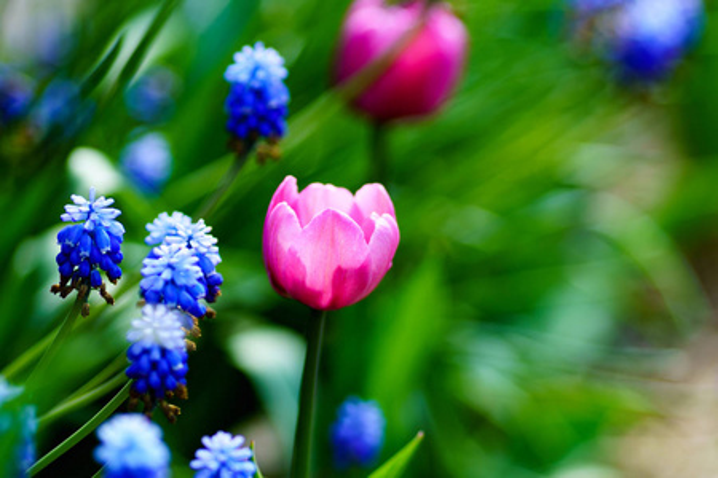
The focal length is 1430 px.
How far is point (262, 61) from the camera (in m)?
0.584
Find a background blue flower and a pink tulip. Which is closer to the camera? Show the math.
Background blue flower: pixel (257, 94), depth ≈ 59.1 cm
Pink tulip: pixel (329, 242), depth ≈ 52.7 cm
Compare the depths: 52.7 < 59.1
Answer: pink tulip
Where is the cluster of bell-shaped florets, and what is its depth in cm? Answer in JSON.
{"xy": [90, 247], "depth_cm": 48.5}
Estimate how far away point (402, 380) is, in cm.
80.6
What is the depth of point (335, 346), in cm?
84.4
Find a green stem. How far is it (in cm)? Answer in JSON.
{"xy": [55, 346], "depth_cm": 49.1}
